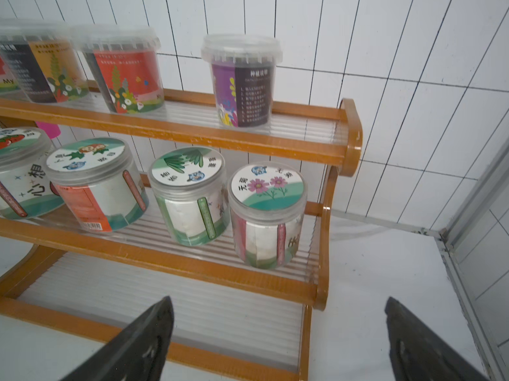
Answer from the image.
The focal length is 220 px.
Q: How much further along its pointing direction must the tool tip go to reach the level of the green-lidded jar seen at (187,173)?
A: around 156 millimeters
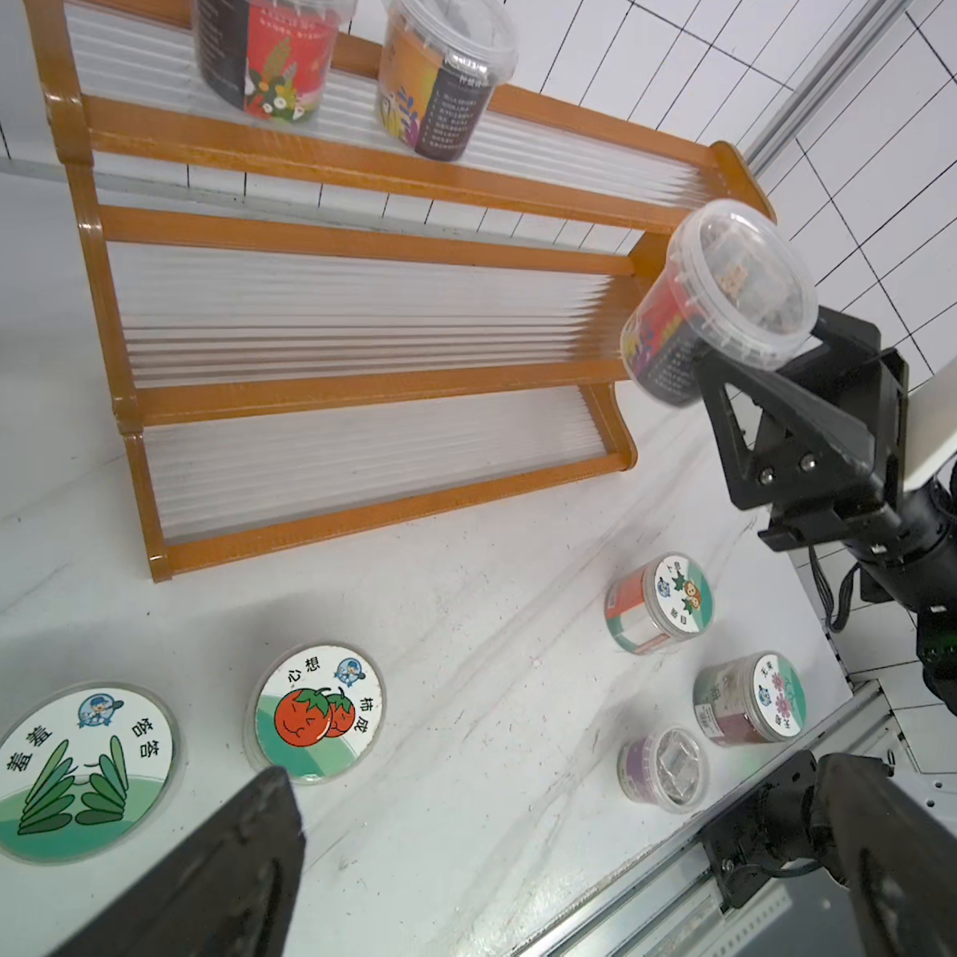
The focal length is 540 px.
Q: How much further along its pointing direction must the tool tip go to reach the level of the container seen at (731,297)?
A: around 187 millimeters
